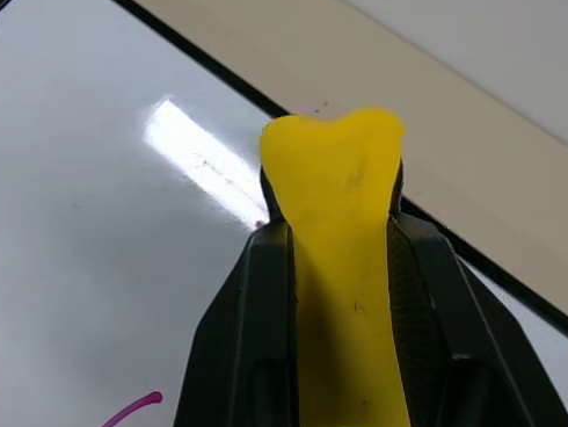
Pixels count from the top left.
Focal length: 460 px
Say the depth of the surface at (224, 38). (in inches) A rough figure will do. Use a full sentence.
From where the picture was taken, the surface at (224, 38) is about 6 in away.
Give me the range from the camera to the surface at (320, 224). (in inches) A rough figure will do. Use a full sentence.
The distance from the camera to the surface at (320, 224) is 4 in.
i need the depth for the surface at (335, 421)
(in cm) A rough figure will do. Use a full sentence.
Looking through the camera, the surface at (335, 421) is about 9 cm away.
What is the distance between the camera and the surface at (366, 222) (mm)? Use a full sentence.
Seen from the camera, the surface at (366, 222) lies at a depth of 97 mm.
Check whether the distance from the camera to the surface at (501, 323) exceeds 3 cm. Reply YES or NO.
YES
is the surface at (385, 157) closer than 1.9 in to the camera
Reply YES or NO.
NO
